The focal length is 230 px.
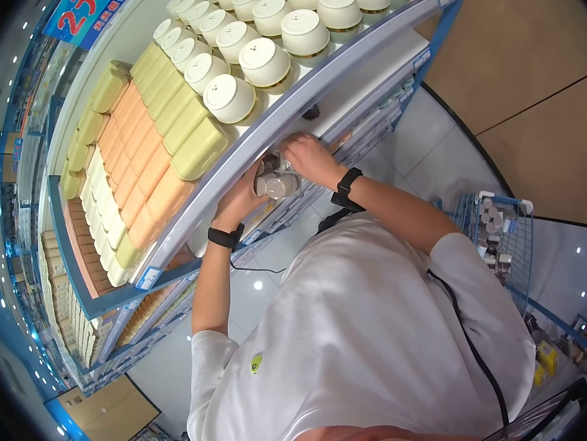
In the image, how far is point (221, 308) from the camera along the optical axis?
431mm

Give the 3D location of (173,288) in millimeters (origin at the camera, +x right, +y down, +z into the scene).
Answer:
(-449, 257, 734)

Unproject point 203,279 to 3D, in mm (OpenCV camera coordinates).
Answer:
(-182, 120, 423)

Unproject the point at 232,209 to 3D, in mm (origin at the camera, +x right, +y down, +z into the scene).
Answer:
(-127, -21, 459)

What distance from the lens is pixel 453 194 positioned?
1395mm

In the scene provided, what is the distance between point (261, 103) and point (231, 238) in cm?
27.8

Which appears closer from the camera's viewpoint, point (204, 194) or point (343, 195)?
point (204, 194)

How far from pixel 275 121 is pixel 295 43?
11.9cm

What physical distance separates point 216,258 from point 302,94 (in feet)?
1.111

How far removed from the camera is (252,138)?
0.301m

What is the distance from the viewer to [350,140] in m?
0.806

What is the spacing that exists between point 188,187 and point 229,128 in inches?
4.04

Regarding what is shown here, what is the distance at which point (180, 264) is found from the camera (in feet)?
2.051

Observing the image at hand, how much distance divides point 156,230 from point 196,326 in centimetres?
22.1

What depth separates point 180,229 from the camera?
0.361 meters

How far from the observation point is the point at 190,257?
26.53 inches

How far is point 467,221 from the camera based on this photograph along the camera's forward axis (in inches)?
31.83

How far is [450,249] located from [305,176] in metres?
0.309

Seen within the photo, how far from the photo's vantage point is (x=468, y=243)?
0.270 metres

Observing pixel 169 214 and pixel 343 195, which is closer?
pixel 169 214
